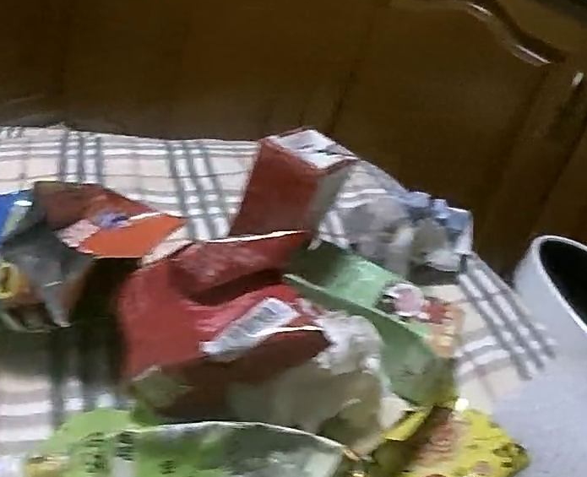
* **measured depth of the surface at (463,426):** 187mm
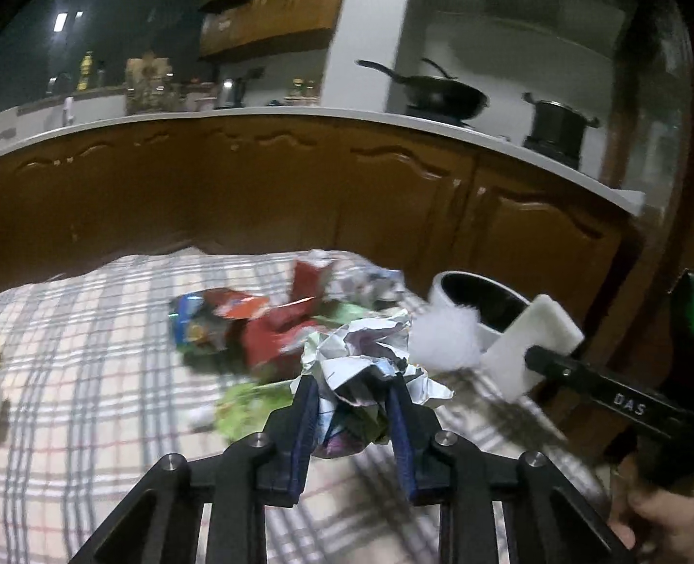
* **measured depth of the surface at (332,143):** 923mm
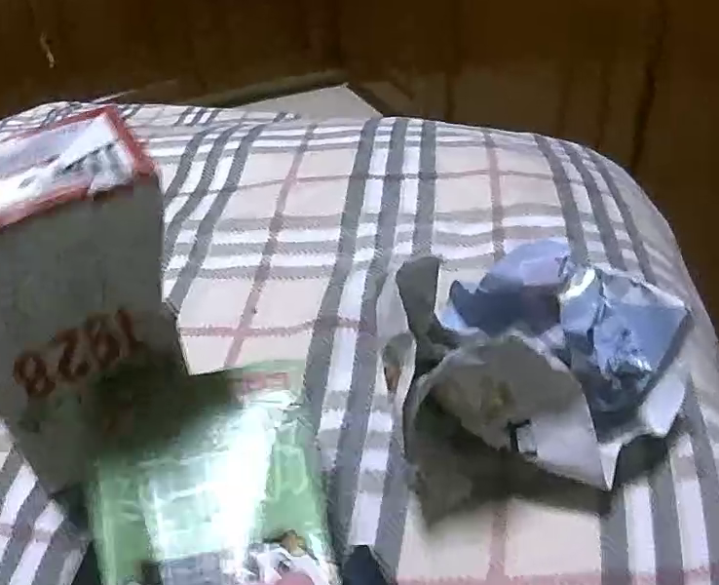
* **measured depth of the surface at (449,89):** 1047mm
